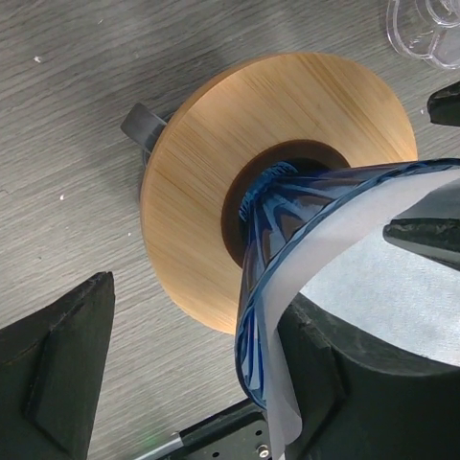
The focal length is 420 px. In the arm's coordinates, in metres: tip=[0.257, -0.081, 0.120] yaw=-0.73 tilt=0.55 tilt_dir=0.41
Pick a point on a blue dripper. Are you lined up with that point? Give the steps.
Blue dripper: pixel (286, 206)
Spot straight below the gripper: (186, 282)
Error right in the picture ~ 0.024 m
Error up in the picture ~ 0.033 m
Picture right, in the arm's axes = (cos(yaw), sin(yaw)) = (cos(-0.73), sin(-0.73)) = (0.745, -0.667)
Picture up, in the arm's axes = (-sin(yaw), cos(yaw)) = (0.667, 0.745)
Move = error right * picture right + error up * picture up = 0.024 * (0.745, -0.667) + 0.033 * (0.667, 0.745) = (0.040, 0.009) m
Goal = tip + move = (0.257, -0.081) + (0.040, 0.009) = (0.297, -0.072) m
Length of the move = sqrt(0.040**2 + 0.009**2) = 0.041 m
Lined up (within 0.02 m)? 0.041 >= 0.02, so no
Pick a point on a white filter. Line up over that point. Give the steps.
White filter: pixel (402, 287)
Spot straight below the gripper: (186, 282)
Error right in the picture ~ 0.064 m
Error up in the picture ~ 0.005 m
Picture right, in the arm's axes = (cos(yaw), sin(yaw)) = (cos(-0.73), sin(-0.73)) = (0.745, -0.667)
Picture up, in the arm's axes = (-sin(yaw), cos(yaw)) = (0.667, 0.745)
Move = error right * picture right + error up * picture up = 0.064 * (0.745, -0.667) + 0.005 * (0.667, 0.745) = (0.051, -0.039) m
Goal = tip + move = (0.257, -0.081) + (0.051, -0.039) = (0.308, -0.120) m
Length of the move = sqrt(0.051**2 + (-0.039)**2) = 0.064 m
Lined up already (within 0.02 m)? 0.064 >= 0.02, so no
